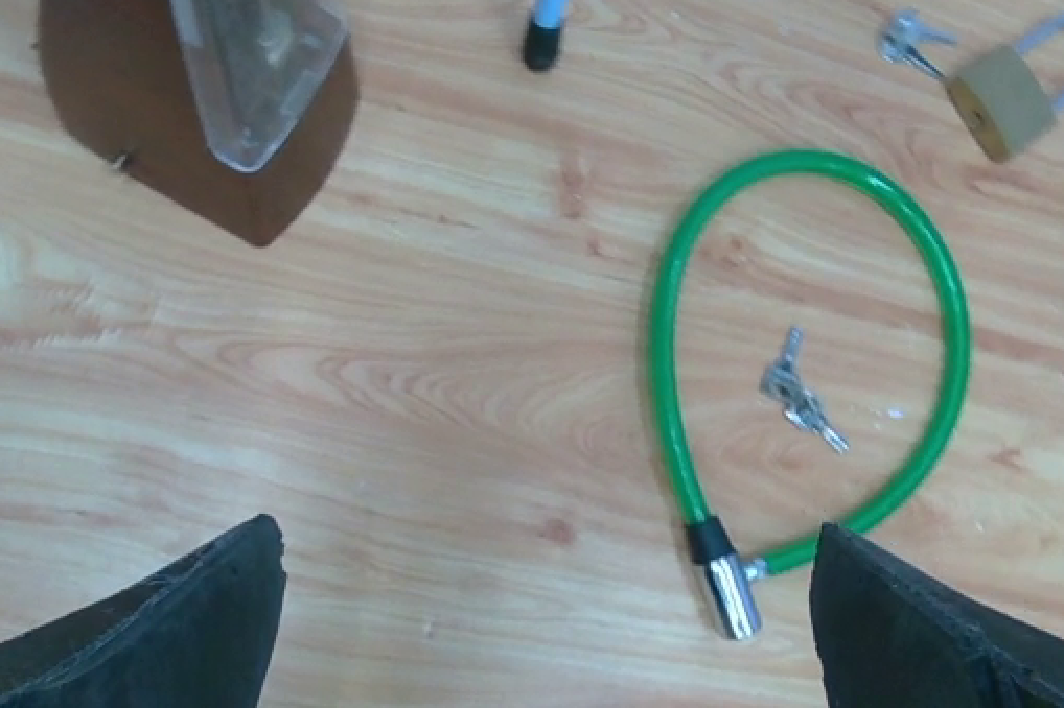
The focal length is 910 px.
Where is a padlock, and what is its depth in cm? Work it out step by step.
Pixel: (1004, 103)
Endpoints: (1011, 44), (1057, 114)
Span in the image = sqrt((1057 - 1011)^2 + (114 - 44)^2) = 84 px
Real span ≈ 4.8 cm
Distance from the camera = focal length * real span / span in the image = 910 * 4.8 / 84 = 52.0 cm
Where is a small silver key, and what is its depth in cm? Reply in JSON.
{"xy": [782, 387], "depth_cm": 46.9}
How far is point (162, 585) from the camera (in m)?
0.112
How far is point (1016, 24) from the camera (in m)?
0.539
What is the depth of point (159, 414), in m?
0.389
